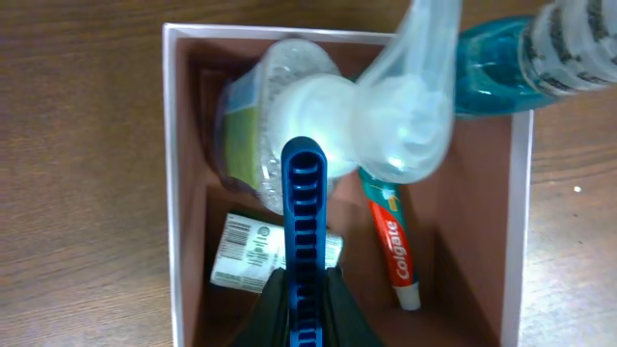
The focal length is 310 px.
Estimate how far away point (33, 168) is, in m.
0.22
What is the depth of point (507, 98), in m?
0.12
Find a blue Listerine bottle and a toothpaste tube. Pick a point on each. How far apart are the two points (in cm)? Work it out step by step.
Blue Listerine bottle: at (534, 59), depth ≈ 10.4 cm
Toothpaste tube: at (380, 191), depth ≈ 24.0 cm
Difference across the image ≈ 5.6 cm
Depth difference = 24.0 - 10.4 = 13.6 cm
Straight-line distance = sqrt(difference across the image^2 + depth difference^2) = sqrt(5.6^2 + 13.6^2) = 14.7 cm
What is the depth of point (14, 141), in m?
0.22
